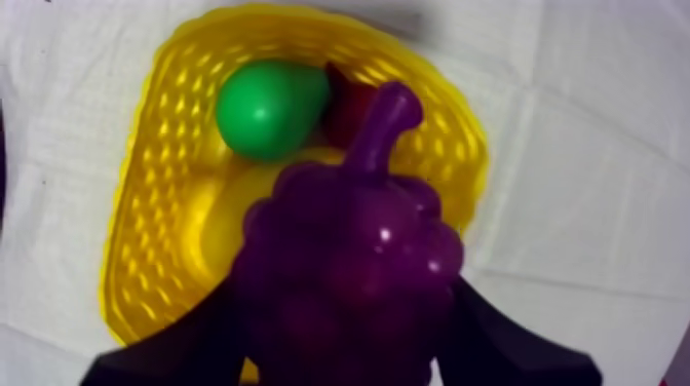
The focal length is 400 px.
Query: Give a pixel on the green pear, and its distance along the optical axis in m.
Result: (269, 107), 0.217 m
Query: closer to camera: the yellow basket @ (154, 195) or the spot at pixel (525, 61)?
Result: the yellow basket @ (154, 195)
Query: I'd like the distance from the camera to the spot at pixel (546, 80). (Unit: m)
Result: 0.314 m
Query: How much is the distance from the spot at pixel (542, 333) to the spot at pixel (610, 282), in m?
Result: 0.104 m
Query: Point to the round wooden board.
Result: I don't see a round wooden board.
